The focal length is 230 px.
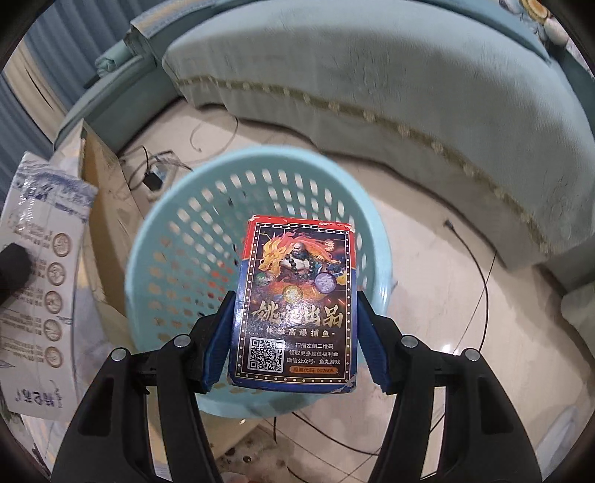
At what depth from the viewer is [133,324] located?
0.177 m

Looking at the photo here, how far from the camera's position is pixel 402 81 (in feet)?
0.996

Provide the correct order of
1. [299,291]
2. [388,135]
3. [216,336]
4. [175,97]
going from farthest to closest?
[175,97], [388,135], [299,291], [216,336]

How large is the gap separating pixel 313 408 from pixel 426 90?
0.644 meters

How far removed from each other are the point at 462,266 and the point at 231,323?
1.811ft

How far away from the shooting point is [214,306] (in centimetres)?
34.3

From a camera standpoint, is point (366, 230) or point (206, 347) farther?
point (366, 230)

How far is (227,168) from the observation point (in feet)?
0.839

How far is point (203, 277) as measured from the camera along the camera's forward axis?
326 mm

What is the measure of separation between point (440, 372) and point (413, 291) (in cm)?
44.8

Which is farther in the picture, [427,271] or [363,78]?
[427,271]

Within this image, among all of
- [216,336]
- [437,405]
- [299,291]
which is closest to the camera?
[216,336]

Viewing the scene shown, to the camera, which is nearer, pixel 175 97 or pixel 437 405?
pixel 437 405

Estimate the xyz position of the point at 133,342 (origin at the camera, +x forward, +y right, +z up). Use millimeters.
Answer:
(166, -160, -98)

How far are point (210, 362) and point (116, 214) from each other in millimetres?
543

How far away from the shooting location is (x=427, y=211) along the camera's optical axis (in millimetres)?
514

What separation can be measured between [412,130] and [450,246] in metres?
0.289

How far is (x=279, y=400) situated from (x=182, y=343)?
0.339ft

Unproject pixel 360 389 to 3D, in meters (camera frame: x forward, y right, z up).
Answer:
(0.384, 0.129, -0.301)

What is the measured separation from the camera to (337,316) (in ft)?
0.338

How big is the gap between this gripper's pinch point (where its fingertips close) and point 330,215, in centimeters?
15.9

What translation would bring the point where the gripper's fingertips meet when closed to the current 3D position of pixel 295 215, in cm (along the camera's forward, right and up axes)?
(19.4, -0.3, 7.4)

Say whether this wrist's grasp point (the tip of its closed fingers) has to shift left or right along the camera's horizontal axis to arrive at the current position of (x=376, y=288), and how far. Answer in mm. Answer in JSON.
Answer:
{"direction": "right", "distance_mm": 57}

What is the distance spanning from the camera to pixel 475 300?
1.344ft

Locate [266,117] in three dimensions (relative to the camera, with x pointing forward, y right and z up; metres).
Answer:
(0.682, -0.104, 0.413)

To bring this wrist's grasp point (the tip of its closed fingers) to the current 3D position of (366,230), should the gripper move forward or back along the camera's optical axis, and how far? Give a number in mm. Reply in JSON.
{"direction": "forward", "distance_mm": 61}

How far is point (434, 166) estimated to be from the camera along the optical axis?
1.382 feet
